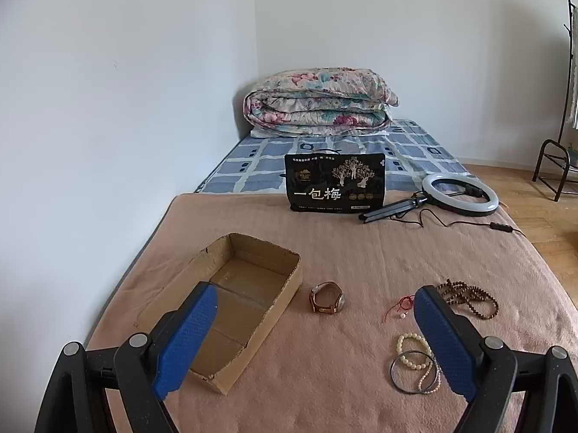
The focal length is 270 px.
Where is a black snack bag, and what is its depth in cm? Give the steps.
Location: (346, 183)
Edge pixels: (285, 182), (384, 183)
Size in pixels = sqrt((384 - 285)^2 + (183 - 182)^2) = 99 px
True size: about 23.5 cm
Distance from the camera = focal length * true size / size in pixels = 270 * 23.5 / 99 = 64.1 cm
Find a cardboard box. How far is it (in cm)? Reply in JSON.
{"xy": [255, 275], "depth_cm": 47.8}
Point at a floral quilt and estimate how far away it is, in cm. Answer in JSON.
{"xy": [339, 100], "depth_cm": 117.1}
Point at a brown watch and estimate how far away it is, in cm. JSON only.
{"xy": [337, 306], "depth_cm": 40.4}
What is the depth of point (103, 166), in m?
0.414
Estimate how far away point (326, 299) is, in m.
0.435
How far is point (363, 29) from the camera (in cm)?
134.8
